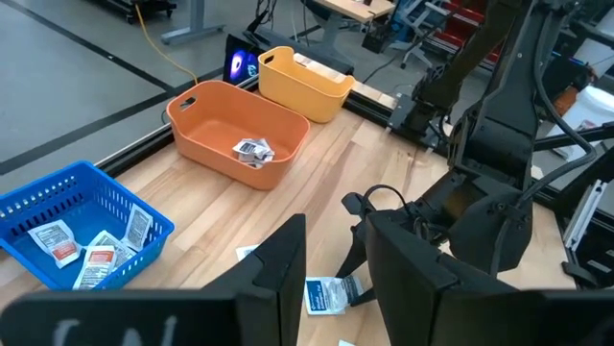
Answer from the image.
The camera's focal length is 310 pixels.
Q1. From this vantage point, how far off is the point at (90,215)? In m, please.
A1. 0.379 m

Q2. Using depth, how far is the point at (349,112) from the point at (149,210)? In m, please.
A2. 0.530 m

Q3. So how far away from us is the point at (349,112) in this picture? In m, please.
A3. 0.755 m

